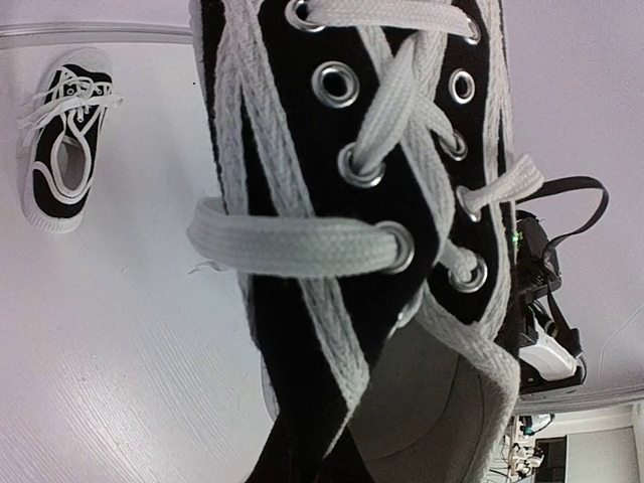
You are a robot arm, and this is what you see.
Is the distance from the camera to point (435,456) greater than the distance to point (263,401)? Return a boolean.

false

Find out if point (315,298) is farther than 10 centimeters from the camera
Return a boolean.

false

I'd like the distance from the camera to point (216,79).

6.1 centimeters

Tell me the distance from the camera to point (160,369).

38.8 centimeters

Check whether the distance from the camera to point (526,458) exceeds 100 centimeters. Return a boolean.

true

Camera distance of point (458,141)?

7.3 centimeters

